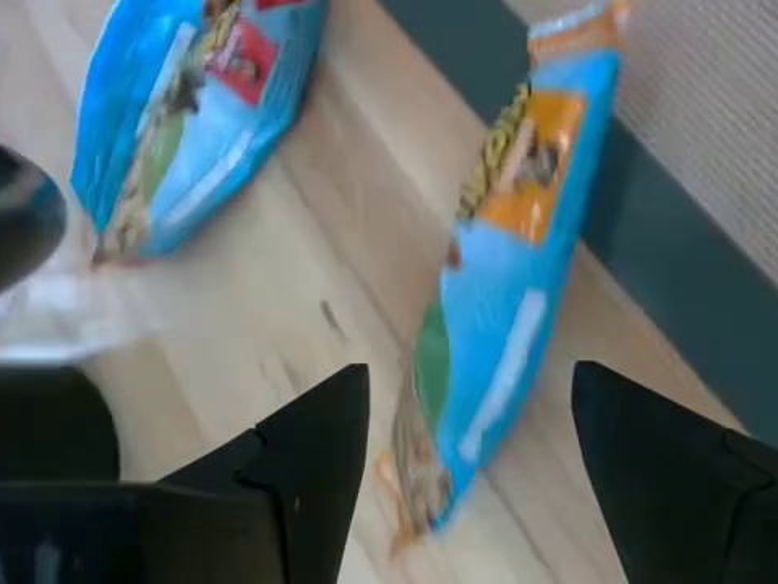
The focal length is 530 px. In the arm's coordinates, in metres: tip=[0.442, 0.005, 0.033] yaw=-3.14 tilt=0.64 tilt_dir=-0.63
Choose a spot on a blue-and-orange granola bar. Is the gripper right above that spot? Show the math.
Blue-and-orange granola bar: at (501, 310)
Going straight down, the gripper lands at: (497, 381)
Gap right in the image ≈ 0.002 m
Gap up in the image ≈ 0.016 m
Image right, in the arm's axes = (cos(yaw), sin(yaw)) = (cos(-3.14), sin(-3.14)) = (-1.000, -0.002)
Image up, in the arm's axes = (-sin(yaw), cos(yaw)) = (0.002, -1.000)
Move = gap right × image right + gap up × image up = 0.002 × (-1.000, -0.002) + 0.016 × (0.002, -1.000) = (-0.002, -0.016) m
Target = tip + move = (0.442, 0.005) + (-0.002, -0.016) = (0.440, -0.011) m
Distance to move = √((-0.002)² + (-0.016)²) = 0.016 m
Lined up (within 0.02 m)? 0.016 < 0.02, so yes
